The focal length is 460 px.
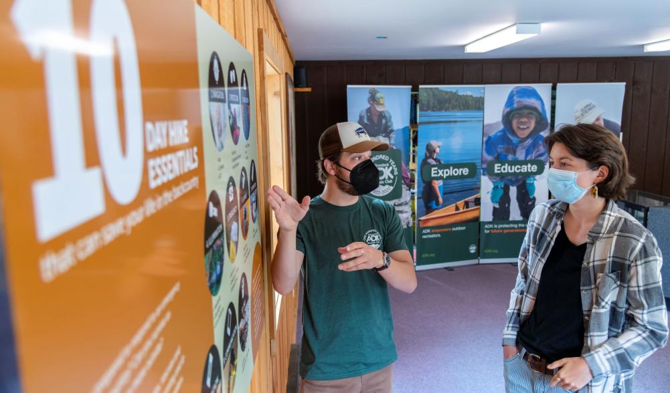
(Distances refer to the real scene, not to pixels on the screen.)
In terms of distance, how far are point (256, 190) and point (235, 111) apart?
0.42 metres

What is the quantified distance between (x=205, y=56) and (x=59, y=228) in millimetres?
544

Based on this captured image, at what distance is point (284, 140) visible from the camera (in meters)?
3.02

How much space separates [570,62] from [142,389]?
22.1 ft

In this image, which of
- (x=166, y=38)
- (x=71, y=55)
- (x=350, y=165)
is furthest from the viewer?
(x=350, y=165)

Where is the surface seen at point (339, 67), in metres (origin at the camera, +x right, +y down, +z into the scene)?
(0.06, -1.61, 5.75)

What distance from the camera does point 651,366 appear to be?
3.38 metres

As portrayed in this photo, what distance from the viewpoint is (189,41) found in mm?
722

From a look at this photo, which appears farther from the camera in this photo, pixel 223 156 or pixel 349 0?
pixel 349 0

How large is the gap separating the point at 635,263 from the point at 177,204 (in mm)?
1565

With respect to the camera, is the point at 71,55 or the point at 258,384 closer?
the point at 71,55

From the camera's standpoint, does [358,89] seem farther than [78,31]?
Yes

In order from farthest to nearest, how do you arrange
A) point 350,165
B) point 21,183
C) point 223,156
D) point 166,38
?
1. point 350,165
2. point 223,156
3. point 166,38
4. point 21,183

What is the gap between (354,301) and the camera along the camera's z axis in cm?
169

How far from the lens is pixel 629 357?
1.62 m

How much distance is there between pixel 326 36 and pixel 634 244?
2974mm

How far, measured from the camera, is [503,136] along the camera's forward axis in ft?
18.2

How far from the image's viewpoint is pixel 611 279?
1599 millimetres

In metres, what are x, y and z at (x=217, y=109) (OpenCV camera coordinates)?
(-0.23, -0.17, 0.92)

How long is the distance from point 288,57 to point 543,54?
10.9 feet

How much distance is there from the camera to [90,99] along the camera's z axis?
1.34ft

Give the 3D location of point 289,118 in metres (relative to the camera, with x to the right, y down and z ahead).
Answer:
(-0.34, -0.59, 3.49)

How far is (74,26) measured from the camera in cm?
38
